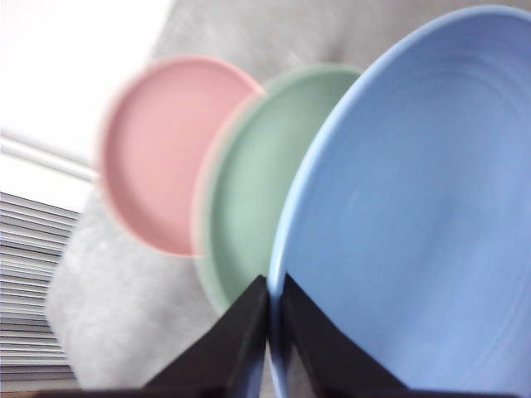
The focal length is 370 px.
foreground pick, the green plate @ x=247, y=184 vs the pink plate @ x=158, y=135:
the green plate
